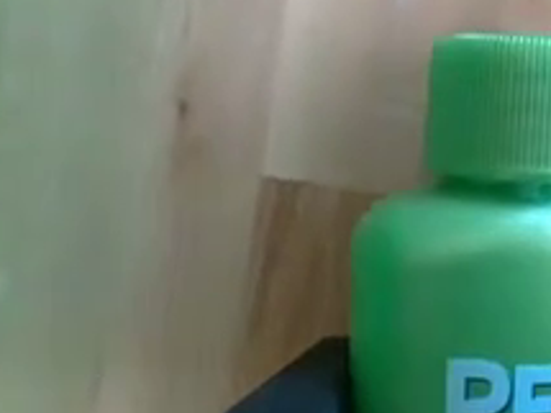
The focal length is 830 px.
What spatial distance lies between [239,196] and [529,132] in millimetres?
42

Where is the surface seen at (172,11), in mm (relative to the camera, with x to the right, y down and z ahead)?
(-12, -24, 109)

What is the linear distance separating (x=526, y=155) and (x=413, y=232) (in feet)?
0.046

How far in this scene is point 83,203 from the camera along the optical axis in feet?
0.374

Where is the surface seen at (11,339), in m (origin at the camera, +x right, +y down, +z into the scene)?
(-0.034, 0.018, 0.118)

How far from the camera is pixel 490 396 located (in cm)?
8.0

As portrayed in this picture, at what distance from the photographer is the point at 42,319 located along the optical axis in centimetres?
11.7

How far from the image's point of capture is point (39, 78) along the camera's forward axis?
11.3 centimetres

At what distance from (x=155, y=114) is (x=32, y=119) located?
0.016m

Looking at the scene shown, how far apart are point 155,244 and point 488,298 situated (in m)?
0.049

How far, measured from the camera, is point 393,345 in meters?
0.086

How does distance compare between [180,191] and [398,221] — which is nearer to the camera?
[398,221]

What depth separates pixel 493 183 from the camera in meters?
0.084

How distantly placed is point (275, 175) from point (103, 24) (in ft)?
0.094

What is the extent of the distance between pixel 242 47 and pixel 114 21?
0.054ft

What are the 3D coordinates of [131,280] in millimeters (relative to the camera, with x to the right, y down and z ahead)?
(-18, 10, 114)

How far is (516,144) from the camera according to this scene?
0.082 meters

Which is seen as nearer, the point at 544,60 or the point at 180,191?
the point at 544,60

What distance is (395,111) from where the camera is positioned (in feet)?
0.346

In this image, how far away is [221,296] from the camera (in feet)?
0.368

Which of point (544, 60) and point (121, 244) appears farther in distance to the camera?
point (121, 244)
